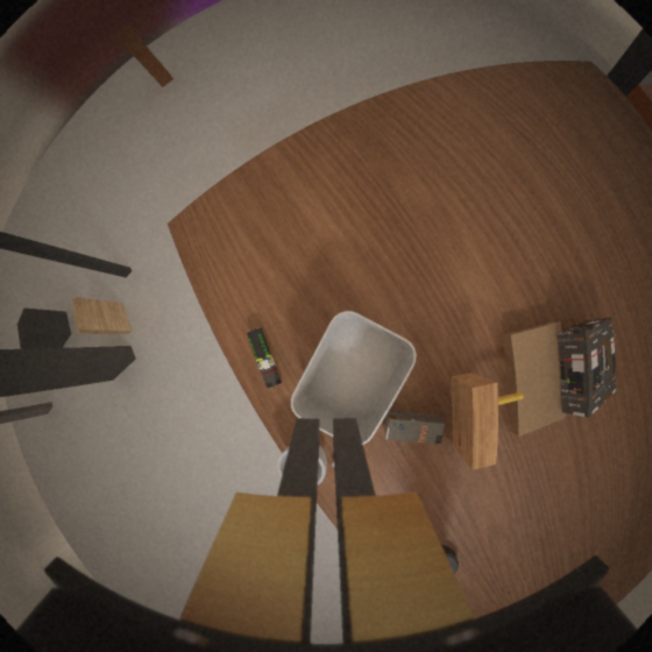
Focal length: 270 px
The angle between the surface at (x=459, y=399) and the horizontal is 90°.
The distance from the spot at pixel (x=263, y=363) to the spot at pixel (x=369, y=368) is 11.2 cm.
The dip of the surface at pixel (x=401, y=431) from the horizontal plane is 0°.
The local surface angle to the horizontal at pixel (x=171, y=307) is 0°.
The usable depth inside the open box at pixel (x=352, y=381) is 6.9 cm.
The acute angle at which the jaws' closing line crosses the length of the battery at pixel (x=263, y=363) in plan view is 69°.
